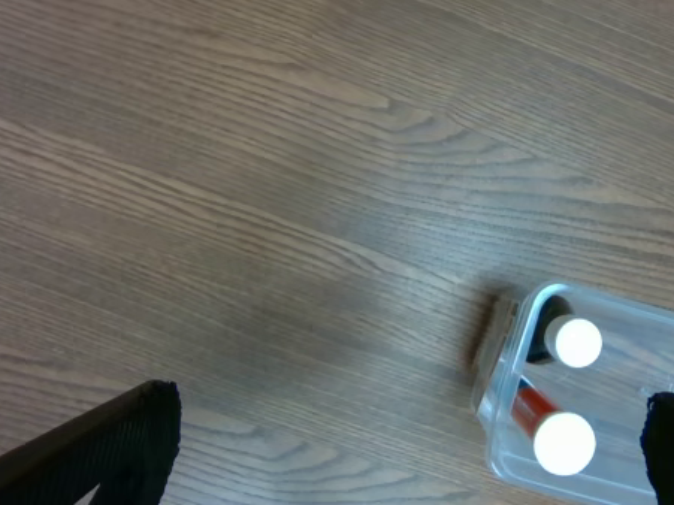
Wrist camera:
[request] What's the distance from my viewpoint to the white cap seen at 565,442?
A: 39.4 cm
B: 26.5 cm
C: 58.5 cm
D: 86.9 cm
[reply] B
[request] Operator question: how far should I jog the arm left/right and up/down to center on the white cap seen at 565,442?
A: 8.6 cm to the left, 14.6 cm down
B: 8.6 cm to the right, 14.6 cm up
C: 8.6 cm to the left, 14.6 cm up
D: 8.6 cm to the right, 14.6 cm down
[reply] D
